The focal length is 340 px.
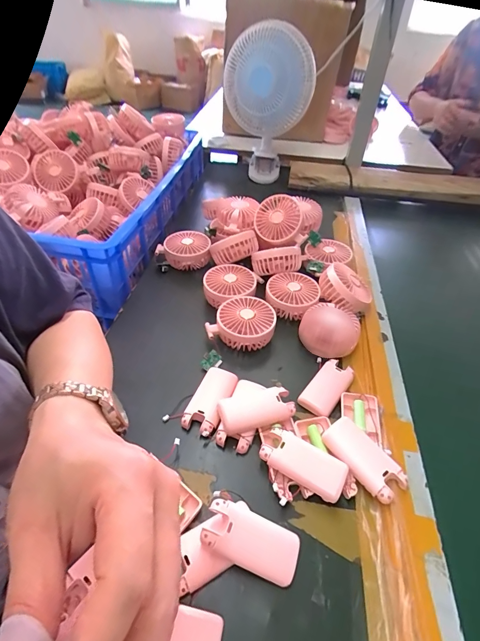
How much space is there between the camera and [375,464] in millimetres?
374

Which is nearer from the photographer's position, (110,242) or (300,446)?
(300,446)

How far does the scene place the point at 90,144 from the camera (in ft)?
2.618

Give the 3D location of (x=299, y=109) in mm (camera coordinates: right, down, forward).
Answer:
(142, -501, 818)

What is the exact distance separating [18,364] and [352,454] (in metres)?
0.344

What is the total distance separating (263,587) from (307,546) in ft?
0.185

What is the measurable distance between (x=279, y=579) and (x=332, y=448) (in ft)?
0.463

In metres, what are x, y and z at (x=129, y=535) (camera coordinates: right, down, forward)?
(-0.041, 0.079, 0.127)

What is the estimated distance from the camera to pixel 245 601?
313 mm

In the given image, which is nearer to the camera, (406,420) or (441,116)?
(406,420)

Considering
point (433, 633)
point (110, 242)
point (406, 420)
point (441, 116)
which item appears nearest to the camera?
point (433, 633)

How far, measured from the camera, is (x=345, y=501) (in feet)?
1.241

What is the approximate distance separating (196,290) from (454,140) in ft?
3.495

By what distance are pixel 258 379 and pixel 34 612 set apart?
1.208 feet

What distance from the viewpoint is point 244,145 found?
1.038m

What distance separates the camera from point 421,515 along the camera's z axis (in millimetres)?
354

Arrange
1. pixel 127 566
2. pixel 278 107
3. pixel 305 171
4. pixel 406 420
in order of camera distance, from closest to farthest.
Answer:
pixel 127 566 < pixel 406 420 < pixel 278 107 < pixel 305 171

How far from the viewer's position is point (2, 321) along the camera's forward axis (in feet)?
0.855

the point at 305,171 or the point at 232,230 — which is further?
the point at 305,171

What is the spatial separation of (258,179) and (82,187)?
456 mm

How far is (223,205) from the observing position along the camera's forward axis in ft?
2.288

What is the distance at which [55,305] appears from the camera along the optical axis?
0.309 m

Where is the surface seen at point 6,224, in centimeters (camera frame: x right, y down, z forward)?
(-19.6, -8.0, 28.9)
